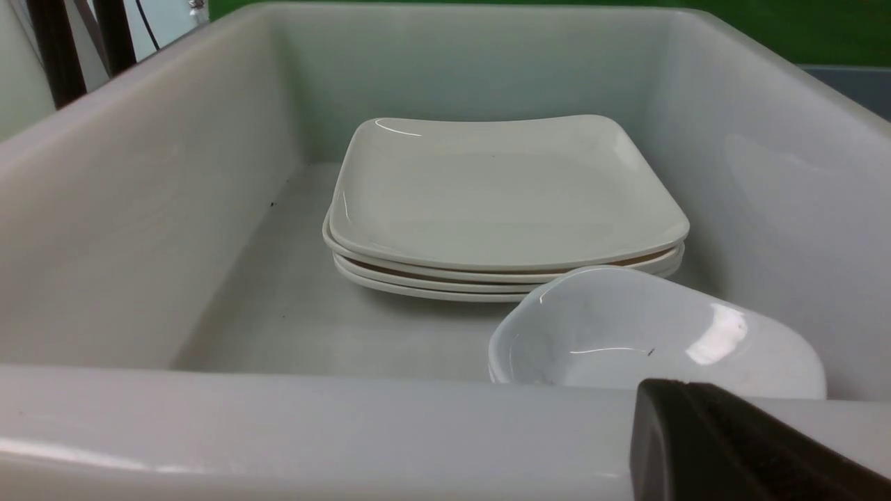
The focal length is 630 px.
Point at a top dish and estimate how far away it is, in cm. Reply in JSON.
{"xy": [506, 195], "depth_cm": 47.3}
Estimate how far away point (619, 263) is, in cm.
38.7
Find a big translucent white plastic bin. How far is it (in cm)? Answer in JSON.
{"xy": [445, 425], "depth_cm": 13.1}
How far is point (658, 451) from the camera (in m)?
0.10
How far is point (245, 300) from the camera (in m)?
0.41
